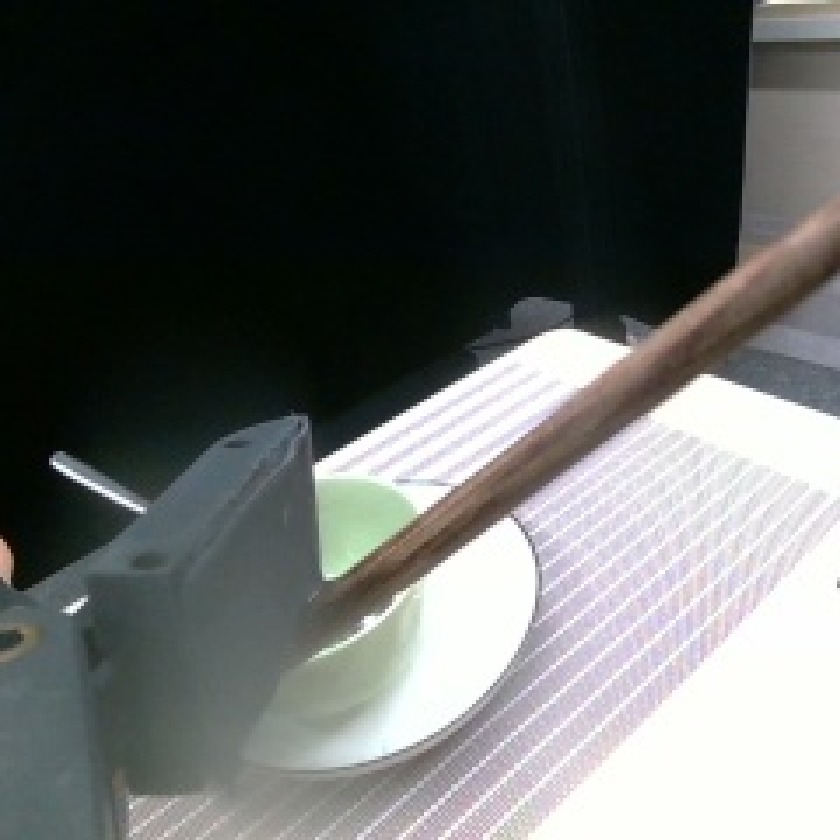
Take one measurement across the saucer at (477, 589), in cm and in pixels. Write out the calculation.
Actual size ≈ 13.7 cm
Opposite edges: (292, 773), (537, 575)
Size in pixels = √((537 - 292)² + (773 - 575)²) = 315 px
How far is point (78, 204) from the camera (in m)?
1.077
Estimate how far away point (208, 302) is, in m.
1.266
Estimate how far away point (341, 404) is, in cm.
154.7
